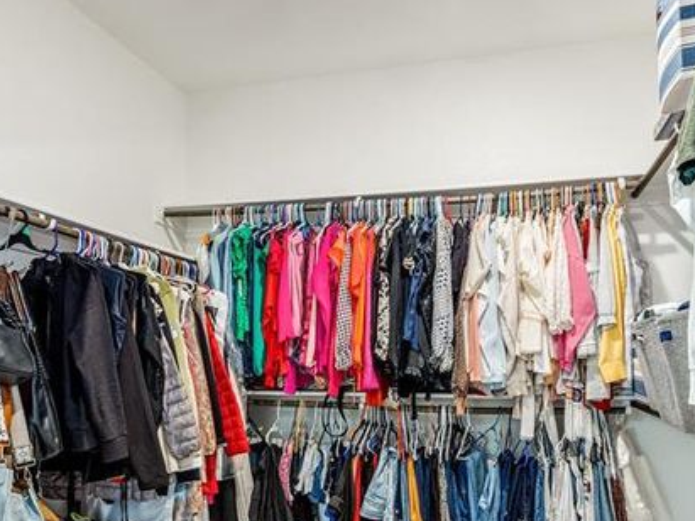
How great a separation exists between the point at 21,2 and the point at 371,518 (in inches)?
102

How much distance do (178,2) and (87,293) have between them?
143cm

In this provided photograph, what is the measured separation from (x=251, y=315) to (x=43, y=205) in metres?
1.06

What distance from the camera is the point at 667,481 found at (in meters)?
3.06

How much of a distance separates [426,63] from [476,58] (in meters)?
0.25

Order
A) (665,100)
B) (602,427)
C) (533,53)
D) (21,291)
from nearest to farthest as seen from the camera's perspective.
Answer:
(665,100)
(21,291)
(602,427)
(533,53)

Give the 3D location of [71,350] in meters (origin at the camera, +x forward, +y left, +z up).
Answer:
(2.17, 0.92, -0.31)

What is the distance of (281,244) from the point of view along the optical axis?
3.32m

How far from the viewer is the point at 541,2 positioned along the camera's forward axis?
10.2ft

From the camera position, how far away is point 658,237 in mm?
3232

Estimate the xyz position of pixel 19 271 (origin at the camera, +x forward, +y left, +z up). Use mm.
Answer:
(2485, 1237, -51)

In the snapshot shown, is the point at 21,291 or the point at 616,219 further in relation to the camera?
the point at 616,219

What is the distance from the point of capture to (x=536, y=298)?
293 centimetres

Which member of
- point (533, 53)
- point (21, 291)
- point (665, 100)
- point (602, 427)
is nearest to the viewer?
point (665, 100)

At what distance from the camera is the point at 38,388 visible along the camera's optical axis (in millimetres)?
2047

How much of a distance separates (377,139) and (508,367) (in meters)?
1.43

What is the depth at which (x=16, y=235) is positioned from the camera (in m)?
2.24

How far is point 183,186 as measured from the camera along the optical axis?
3.87 m

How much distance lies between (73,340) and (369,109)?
2.10 meters

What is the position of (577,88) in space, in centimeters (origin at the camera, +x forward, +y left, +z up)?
(345, -110, 80)

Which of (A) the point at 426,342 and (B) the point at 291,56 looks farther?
(B) the point at 291,56

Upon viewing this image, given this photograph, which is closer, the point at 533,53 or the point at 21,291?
the point at 21,291

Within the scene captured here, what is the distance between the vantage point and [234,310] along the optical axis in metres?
3.31
